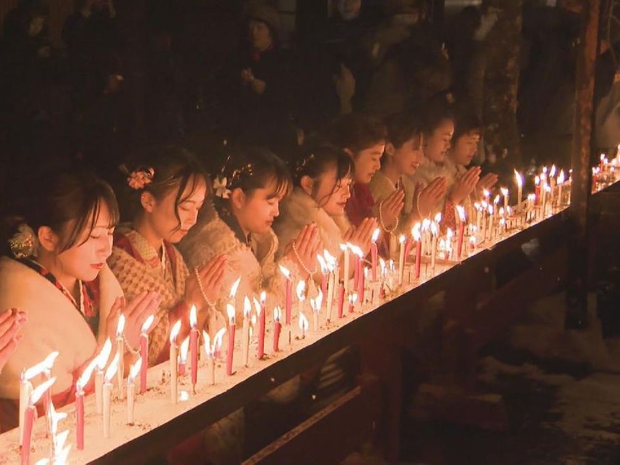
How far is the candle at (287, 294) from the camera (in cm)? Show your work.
Endpoints: (283, 265), (289, 324)
Real span ≈ 28.3 cm
Apparent span = √((289 − 283)² + (324 − 265)²) = 59 px
Focal length ≈ 980 px
Depth = focal length × real span ÷ apparent span = 980 × 28.3 ÷ 59 = 470.1 cm
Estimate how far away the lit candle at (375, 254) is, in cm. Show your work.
Endpoints: (376, 227), (373, 281)
Real span ≈ 29.6 cm
Apparent span = √((376 − 373)² + (281 − 227)²) = 54 px
Depth = focal length × real span ÷ apparent span = 980 × 29.6 ÷ 54 = 537.2 cm
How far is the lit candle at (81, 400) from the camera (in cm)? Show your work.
Endpoints: (88, 363), (77, 449)
Real span ≈ 28.3 cm
Apparent span = √((88 − 77)² + (449 − 363)²) = 87 px
Depth = focal length × real span ÷ apparent span = 980 × 28.3 ÷ 87 = 318.8 cm
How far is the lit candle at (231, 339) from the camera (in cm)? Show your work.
Endpoints: (231, 304), (230, 375)
Real span ≈ 28.5 cm
Apparent span = √((231 − 230)² + (375 − 304)²) = 71 px
Depth = focal length × real span ÷ apparent span = 980 × 28.5 ÷ 71 = 393.4 cm
